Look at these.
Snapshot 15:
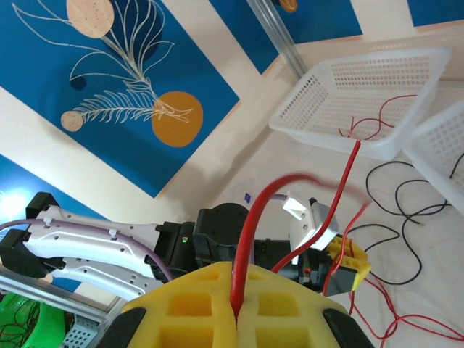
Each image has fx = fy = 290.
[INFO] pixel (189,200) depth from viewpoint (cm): 92.5
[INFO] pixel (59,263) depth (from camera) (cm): 43.8
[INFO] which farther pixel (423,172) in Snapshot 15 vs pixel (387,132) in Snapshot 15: pixel (387,132) in Snapshot 15
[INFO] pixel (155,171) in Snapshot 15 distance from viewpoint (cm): 84.0
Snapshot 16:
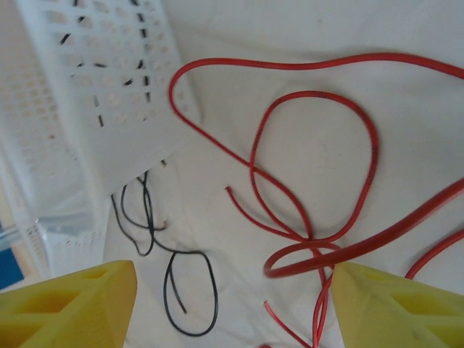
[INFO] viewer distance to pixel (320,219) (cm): 17.4
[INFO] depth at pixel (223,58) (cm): 18.6
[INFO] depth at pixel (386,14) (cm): 11.8
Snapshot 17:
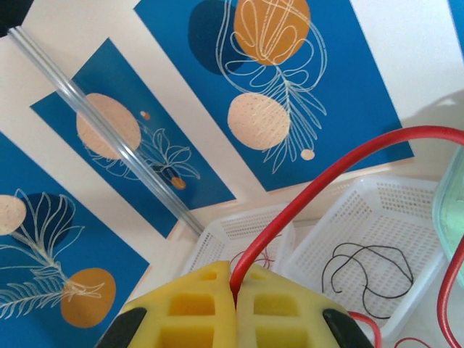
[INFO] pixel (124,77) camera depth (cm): 81.4
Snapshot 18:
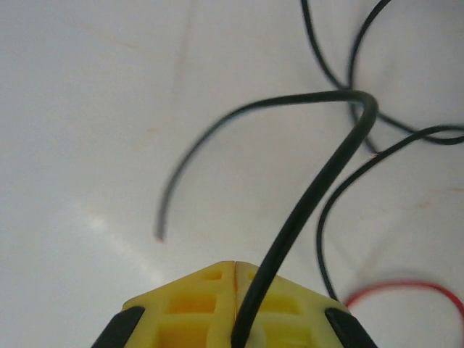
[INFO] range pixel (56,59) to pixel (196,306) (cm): 13.9
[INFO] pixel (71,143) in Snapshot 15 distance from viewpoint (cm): 71.1
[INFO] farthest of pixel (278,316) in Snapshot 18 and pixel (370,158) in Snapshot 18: pixel (370,158) in Snapshot 18
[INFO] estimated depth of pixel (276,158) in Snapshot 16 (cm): 18.3
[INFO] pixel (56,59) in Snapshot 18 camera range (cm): 14.2
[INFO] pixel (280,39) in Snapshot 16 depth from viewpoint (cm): 15.4
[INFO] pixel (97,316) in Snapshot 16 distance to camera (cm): 7.1
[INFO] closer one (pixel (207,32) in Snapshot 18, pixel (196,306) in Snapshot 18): pixel (196,306) in Snapshot 18
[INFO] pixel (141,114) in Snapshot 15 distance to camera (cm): 77.6
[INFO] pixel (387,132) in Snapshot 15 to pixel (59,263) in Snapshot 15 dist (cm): 68.9
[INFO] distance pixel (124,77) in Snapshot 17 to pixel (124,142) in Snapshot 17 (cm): 26.3
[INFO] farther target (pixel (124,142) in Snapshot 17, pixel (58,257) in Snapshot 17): pixel (124,142) in Snapshot 17
